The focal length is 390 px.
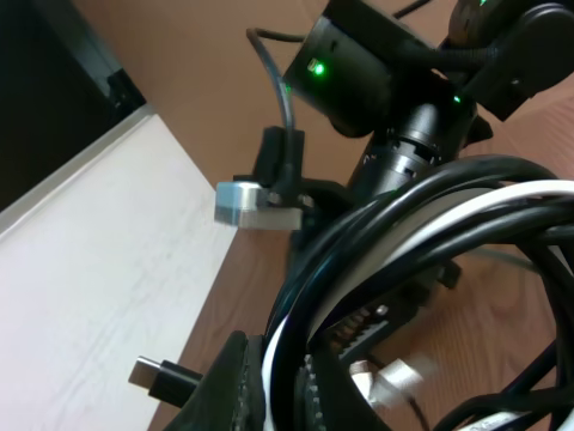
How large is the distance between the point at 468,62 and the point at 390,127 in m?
0.055

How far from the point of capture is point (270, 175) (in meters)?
0.203

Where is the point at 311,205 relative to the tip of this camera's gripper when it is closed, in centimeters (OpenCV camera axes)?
(1.7, -4.0, 12.8)

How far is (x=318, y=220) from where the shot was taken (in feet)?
0.774

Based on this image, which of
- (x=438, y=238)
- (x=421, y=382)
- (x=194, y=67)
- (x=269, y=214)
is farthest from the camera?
(x=194, y=67)

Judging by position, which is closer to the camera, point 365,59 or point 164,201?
point 365,59

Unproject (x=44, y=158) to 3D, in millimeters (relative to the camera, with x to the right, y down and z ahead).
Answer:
(-529, -124, 831)

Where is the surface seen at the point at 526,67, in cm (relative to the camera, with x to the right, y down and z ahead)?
(12.6, -7.8, 20.5)

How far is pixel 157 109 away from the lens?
0.897m

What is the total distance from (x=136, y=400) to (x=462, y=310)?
1.671 ft

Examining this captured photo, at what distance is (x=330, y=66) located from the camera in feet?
0.748

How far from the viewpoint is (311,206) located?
0.224 m

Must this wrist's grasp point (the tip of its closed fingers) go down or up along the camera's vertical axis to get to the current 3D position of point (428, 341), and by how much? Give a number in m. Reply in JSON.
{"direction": "down", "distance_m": 0.125}

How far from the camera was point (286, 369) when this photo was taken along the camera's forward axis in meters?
0.075

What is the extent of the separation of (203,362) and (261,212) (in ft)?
1.835

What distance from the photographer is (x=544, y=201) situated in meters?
0.086

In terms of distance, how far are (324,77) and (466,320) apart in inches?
15.39

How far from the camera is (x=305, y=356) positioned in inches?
3.00

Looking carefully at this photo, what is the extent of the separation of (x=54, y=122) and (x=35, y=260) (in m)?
0.419

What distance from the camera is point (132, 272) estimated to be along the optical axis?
27.19 inches

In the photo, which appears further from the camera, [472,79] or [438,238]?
[472,79]

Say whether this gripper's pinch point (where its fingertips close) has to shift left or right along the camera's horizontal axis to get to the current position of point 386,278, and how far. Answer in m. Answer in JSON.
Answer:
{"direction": "right", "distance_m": 0.024}

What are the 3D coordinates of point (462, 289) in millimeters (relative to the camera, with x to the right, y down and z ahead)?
(238, 100, 531)

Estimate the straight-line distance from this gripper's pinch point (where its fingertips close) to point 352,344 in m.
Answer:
0.144

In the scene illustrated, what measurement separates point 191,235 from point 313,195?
2.284ft

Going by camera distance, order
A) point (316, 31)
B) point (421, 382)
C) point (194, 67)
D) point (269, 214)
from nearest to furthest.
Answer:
point (269, 214) → point (316, 31) → point (421, 382) → point (194, 67)

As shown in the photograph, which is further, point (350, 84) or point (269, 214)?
point (350, 84)
